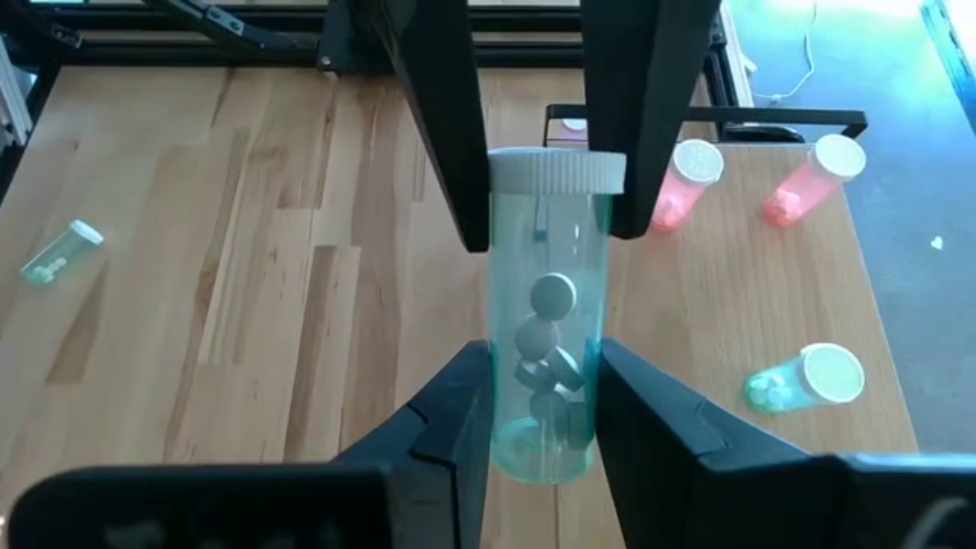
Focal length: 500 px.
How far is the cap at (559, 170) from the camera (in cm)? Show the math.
Physical size ≈ 2.4 cm
Opposite edges: (491, 170), (624, 170)
Size in the image = 624 − 491 = 133 px
Distance from the camera = focal length × physical size / size in the image = 500 × 2.4 / 133 = 9.0 cm
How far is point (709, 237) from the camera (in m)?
0.311
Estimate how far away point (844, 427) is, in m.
0.270
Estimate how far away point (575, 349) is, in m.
0.094
